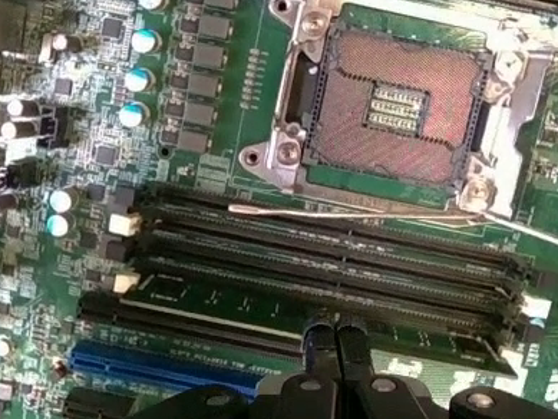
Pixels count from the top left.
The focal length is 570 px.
Q1. I need to know if the spot at [184, 221] is closer than 5 inches to the camera. True or false?
A1. False.

Q2. How far apart, point to point, are the spot at [366, 177] and the spot at [297, 247]? Answer in a sentence.
A2. That's roughly 1.4 inches.

Q3. Estimate the distance between the camera and the spot at [426, 313]. Tell me briefly.
A3. 8.5 inches.

Q4. Give an estimate of the distance between the spot at [530, 32] and the spot at [428, 76]. Tell me briefly.
A4. 1.5 inches or so.

